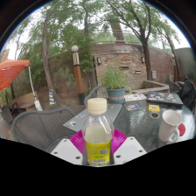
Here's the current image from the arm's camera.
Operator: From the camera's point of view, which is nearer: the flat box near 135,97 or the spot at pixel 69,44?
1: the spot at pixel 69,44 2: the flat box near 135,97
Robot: 2
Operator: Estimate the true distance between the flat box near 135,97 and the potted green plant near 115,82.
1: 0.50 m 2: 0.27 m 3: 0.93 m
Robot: 2
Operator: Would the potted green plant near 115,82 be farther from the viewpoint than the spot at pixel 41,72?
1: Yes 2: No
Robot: 2
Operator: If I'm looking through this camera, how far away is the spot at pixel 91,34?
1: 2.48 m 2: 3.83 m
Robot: 1
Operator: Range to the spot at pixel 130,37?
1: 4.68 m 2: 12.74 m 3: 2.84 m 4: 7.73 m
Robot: 3
